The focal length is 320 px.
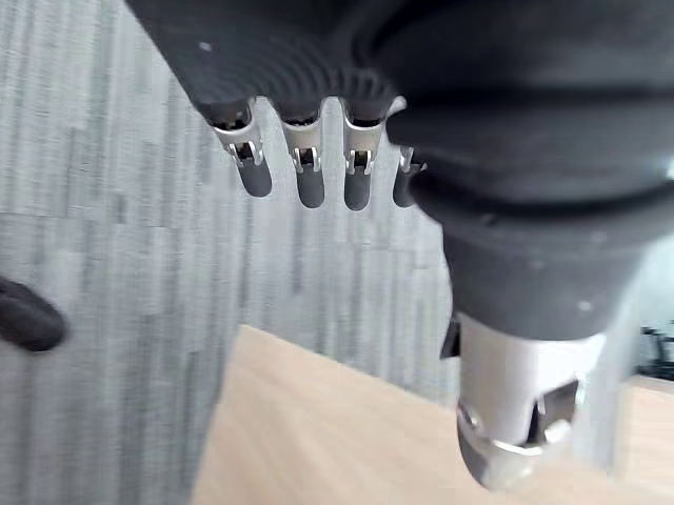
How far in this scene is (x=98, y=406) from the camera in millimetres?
500

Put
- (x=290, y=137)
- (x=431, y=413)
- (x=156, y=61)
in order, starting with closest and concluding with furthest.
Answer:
(x=290, y=137)
(x=431, y=413)
(x=156, y=61)

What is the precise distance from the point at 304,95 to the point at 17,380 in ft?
2.046

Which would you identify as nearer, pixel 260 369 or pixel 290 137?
pixel 290 137

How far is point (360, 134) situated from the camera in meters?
0.132

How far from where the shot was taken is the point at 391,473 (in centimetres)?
26.2

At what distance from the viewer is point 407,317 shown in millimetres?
925

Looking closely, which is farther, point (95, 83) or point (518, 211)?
point (95, 83)

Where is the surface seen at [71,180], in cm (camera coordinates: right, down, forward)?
(-41.4, -12.2, 48.2)

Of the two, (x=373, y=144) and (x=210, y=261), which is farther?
(x=210, y=261)

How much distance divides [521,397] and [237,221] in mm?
625

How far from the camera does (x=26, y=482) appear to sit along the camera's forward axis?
0.448m

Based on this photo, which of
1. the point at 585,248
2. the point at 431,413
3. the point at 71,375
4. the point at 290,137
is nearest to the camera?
the point at 585,248

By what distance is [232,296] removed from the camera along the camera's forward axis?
0.623m

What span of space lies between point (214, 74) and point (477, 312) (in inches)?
2.95

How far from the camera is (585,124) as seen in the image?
0.129 feet

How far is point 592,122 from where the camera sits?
1.54 inches

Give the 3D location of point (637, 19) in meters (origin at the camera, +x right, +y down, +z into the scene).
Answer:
(0.030, -0.025, 0.032)

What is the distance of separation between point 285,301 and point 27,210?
1.419 ft

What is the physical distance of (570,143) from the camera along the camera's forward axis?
1.58 inches

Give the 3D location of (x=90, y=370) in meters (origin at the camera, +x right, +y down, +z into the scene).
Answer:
(-0.397, 0.170, 0.495)

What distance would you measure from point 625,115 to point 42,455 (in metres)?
0.706

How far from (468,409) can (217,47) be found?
3.72 inches
